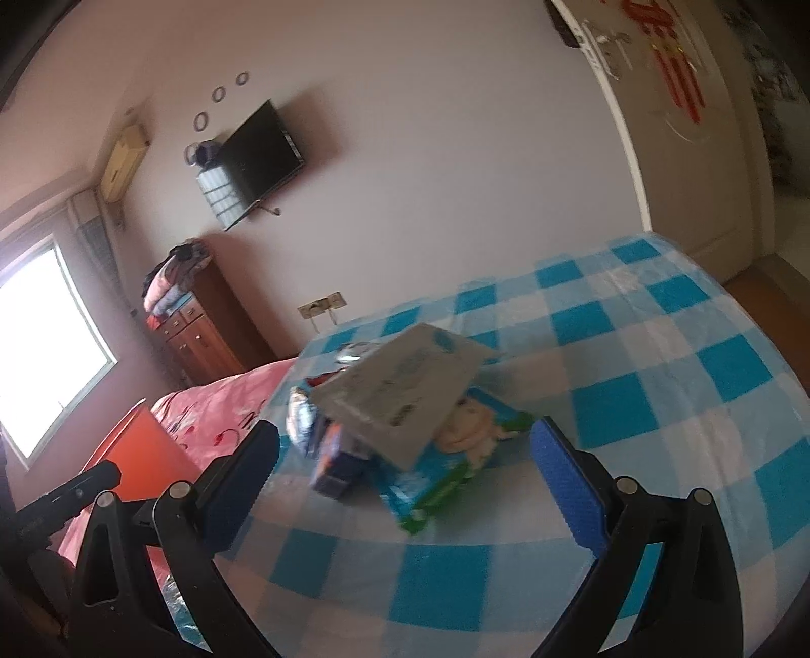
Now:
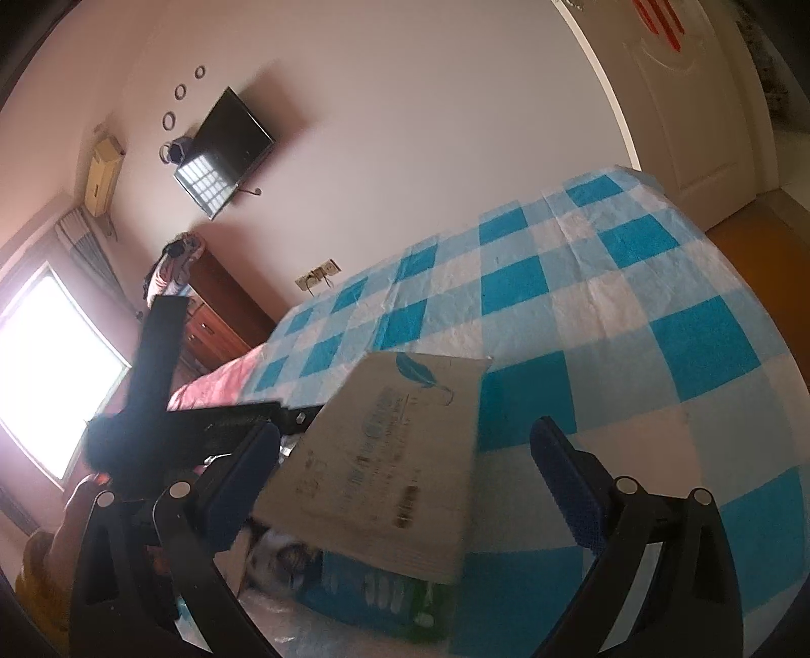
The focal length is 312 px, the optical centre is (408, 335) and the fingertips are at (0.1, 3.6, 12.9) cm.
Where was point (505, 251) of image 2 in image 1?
[567, 295]
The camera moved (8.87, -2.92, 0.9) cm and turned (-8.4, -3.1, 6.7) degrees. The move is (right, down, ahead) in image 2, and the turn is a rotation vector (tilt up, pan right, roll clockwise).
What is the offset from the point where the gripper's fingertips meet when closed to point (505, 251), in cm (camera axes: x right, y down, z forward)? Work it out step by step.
Same point in image 1: (567, 295)
Lens distortion: too large to triangulate
Depth by eye ≈ 28.0 cm
Right of the camera ≈ 9.3 cm
Down from the camera ≈ -8.0 cm
Offset = (right, down, depth) − fingertips = (9.3, -8.0, 28.0) − (0.1, 3.6, 12.9) = (9.2, -11.6, 15.1) cm
Between the fingers? no
